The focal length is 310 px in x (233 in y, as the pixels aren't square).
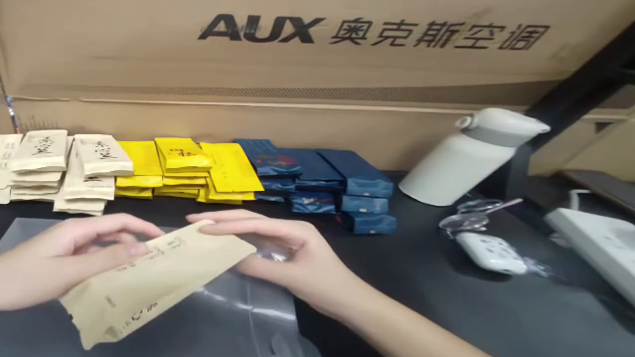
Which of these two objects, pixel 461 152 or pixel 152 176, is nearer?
pixel 152 176

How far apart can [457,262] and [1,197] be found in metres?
0.540

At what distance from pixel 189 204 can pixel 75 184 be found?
0.153 meters

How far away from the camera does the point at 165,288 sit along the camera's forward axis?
7.35 inches

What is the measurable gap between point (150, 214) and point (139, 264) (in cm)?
19.1

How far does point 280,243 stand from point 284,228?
0.060 feet

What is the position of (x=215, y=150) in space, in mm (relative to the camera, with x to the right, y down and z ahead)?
(-118, -45, 401)

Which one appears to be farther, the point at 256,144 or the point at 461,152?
the point at 461,152

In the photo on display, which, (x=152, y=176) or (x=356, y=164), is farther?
(x=356, y=164)

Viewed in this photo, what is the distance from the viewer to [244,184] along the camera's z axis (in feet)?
1.243

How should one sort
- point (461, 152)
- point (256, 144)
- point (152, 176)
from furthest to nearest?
point (461, 152)
point (256, 144)
point (152, 176)

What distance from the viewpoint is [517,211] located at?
0.669m

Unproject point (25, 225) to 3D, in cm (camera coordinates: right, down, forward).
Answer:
(-24.3, 6.6, 21.3)

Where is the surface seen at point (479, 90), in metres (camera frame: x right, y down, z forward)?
(0.193, -0.157, 0.556)

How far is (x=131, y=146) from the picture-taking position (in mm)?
374

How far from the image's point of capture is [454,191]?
57.6cm

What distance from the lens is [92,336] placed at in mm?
153

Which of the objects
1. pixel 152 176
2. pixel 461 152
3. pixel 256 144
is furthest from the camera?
pixel 461 152

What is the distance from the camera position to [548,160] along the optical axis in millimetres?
790

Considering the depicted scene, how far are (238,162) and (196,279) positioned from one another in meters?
0.222

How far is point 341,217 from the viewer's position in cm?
46.8

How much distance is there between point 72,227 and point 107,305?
0.067m

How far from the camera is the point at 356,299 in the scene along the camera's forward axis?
0.268 m
